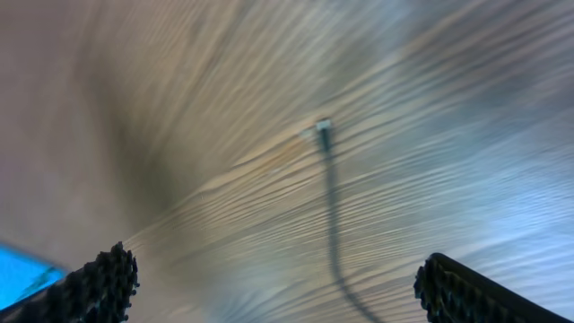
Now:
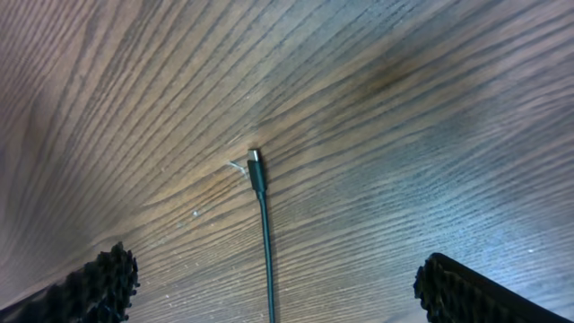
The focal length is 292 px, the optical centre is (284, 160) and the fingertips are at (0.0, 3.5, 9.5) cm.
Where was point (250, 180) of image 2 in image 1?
[316, 145]
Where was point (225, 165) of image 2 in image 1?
[297, 133]
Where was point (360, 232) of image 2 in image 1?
[409, 184]
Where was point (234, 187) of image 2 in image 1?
[304, 150]
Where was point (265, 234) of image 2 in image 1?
[329, 186]
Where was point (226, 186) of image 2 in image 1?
[298, 149]
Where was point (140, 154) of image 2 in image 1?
[229, 126]
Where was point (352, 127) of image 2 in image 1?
[402, 101]
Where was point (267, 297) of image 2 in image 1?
[329, 237]
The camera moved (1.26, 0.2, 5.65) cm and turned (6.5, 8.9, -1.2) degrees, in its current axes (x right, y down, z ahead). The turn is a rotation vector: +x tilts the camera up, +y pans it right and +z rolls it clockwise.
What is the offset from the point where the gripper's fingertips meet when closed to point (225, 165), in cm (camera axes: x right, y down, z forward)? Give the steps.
In image 1: (297, 133)
Lens distortion: small
With the camera's turn undone = (297, 133) rotated by (-6.5, -8.9, 1.2) degrees = (252, 166)
Parallax in x = 252 − 225 = 27 px
Pixels from centre = 252 − 284 = -32 px
Depth = (focal length × move right − pixels from centre × move ahead) ÷ parallax = (292 × 1.26 − (-32) × 5.65) ÷ 27 = (367.92 − (-180.8)) ÷ 27 = 548.72 ÷ 27 = 20.3 cm
Right of the camera = (x − centre x) × depth ÷ focal length = (225 − 284) × 20.3 ÷ 292 = -4.1 cm
Down from the camera = (y − centre y) × depth ÷ focal length = (165 − 160) × 20.3 ÷ 292 = 0.3 cm
From the fingertips = (right, down, depth) − fingertips = (-4.1, 0.3, 20.3) − (0.0, 3.5, 9.5) = (-4.1, -3.2, 10.8) cm
Between the fingers? no
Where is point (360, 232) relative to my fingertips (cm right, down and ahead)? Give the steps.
In image 1: (409, 184)
Lens distortion: small
With the camera's turn undone = (409, 184) rotated by (-6.5, -8.9, 1.2) degrees = (359, 218)
Parallax in y = 218 − 232 = -14 px
Pixels from centre = 218 − 160 = 58 px
Depth = (focal length × move down − pixels from centre × move ahead) ÷ parallax = (292 × 0.2 − 58 × 5.65) ÷ (-14) = (58.4 − 327.7) ÷ (-14) = -269.3 ÷ (-14) = 19.2 cm
Right of the camera = (x − centre x) × depth ÷ focal length = (360 − 284) × 19.2 ÷ 292 = 5.0 cm
Down from the camera = (y − centre y) × depth ÷ focal length = (232 − 160) × 19.2 ÷ 292 = 4.7 cm
From the fingertips = (right, down, depth) − fingertips = (5.0, 4.7, 19.2) − (0.0, 3.5, 9.5) = (5.0, 1.2, 9.7) cm
Between the fingers? no
